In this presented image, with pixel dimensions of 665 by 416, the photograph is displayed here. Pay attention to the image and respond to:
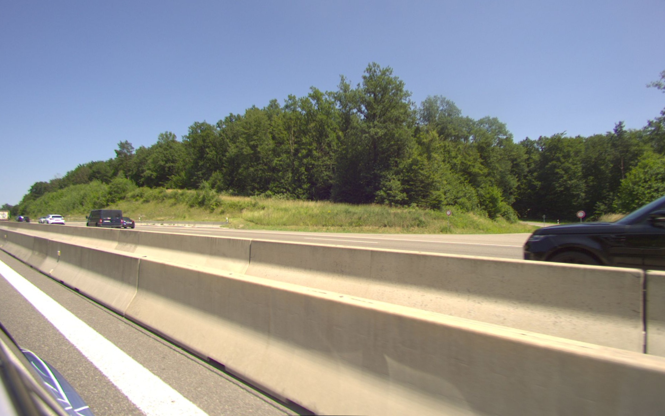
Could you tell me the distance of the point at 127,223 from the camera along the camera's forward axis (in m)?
31.8

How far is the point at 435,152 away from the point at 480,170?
622 inches

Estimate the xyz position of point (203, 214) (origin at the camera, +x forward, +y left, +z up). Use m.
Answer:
(61.12, 21.82, -1.28)

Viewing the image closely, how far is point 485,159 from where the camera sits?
66.3 m

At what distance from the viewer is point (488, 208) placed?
186 feet

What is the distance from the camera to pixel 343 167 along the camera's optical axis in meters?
55.6

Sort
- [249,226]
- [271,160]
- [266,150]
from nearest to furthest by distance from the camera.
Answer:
1. [249,226]
2. [266,150]
3. [271,160]

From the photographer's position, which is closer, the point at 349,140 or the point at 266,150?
the point at 349,140

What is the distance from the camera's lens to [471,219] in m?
45.4

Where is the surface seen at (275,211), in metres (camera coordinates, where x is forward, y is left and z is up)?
(47.36, 7.17, -0.69)

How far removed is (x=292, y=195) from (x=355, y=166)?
48.2ft

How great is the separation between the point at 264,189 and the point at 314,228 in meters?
34.8

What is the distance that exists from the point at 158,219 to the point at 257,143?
25475 millimetres

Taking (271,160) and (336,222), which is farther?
(271,160)

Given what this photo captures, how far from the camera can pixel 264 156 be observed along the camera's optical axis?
72.9 m

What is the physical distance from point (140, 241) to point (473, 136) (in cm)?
7135

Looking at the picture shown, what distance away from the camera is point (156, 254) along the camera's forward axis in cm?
981

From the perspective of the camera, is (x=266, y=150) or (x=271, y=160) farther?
(x=271, y=160)

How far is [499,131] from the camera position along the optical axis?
234ft

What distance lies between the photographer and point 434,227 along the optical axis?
40.4 metres

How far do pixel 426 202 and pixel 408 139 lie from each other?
9.14 m

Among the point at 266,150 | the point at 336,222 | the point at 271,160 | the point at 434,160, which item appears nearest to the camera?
the point at 336,222

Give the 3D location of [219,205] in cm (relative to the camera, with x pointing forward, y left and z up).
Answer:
(5997, 1873, 24)
